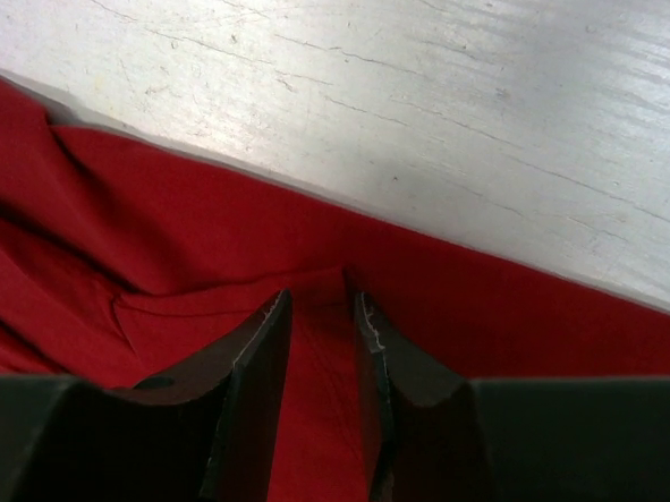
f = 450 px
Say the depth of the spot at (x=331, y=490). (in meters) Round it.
About 0.18 meters.
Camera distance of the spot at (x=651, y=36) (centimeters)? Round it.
About 10 centimeters.
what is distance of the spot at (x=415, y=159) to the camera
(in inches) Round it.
About 5 inches.
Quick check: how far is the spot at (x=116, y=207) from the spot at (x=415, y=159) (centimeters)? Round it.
About 12 centimeters.
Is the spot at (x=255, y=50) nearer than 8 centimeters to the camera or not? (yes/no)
No.
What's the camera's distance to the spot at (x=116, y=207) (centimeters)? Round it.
About 18 centimeters.
